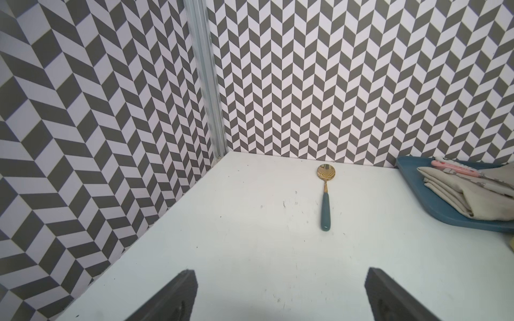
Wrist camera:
**Determine the axial distance between the fingertips and the napkin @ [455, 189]. In mm, please.**
208 mm more.

**Work out how far the gripper fingertips are from the gold spoon. In mm, please.**
Distance is 247 mm.

**am i left of the napkin**
yes

